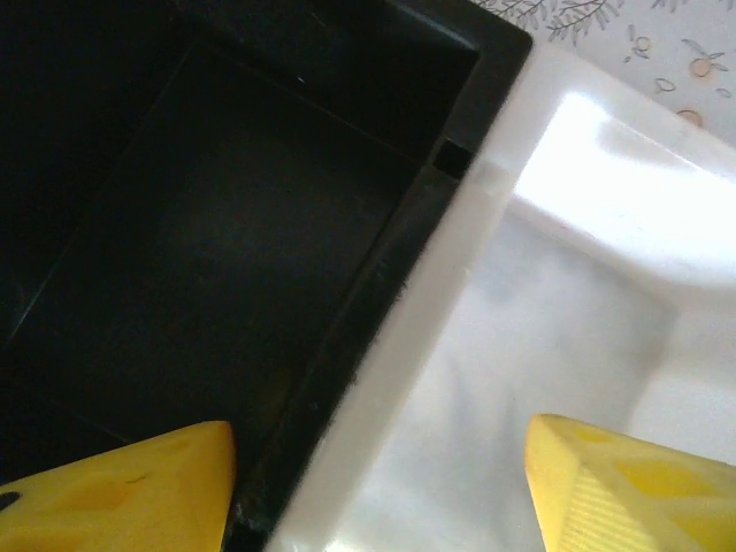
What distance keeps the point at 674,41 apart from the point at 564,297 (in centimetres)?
11.9

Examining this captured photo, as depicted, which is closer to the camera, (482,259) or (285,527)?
(285,527)

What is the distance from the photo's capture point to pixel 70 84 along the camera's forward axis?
5.43 inches

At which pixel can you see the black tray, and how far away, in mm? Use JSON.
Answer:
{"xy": [208, 229], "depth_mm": 169}

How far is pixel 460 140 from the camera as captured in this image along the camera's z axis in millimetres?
96

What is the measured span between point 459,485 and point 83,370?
14.5 centimetres

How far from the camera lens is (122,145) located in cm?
16.7

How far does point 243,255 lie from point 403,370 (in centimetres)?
9.9

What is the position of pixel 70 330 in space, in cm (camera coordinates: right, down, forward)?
(-11.1, 2.0, 16.3)

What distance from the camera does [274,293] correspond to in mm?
169

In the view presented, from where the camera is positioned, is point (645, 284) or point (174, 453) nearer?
point (174, 453)

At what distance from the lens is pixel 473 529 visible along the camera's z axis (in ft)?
0.544

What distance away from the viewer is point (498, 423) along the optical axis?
6.64 inches

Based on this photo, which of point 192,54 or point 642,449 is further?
point 192,54

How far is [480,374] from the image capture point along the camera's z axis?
0.557 ft

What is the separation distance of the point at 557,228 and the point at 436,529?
122 mm

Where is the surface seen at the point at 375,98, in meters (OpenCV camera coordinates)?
(0.001, -0.059, 0.148)

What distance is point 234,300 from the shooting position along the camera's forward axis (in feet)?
0.551
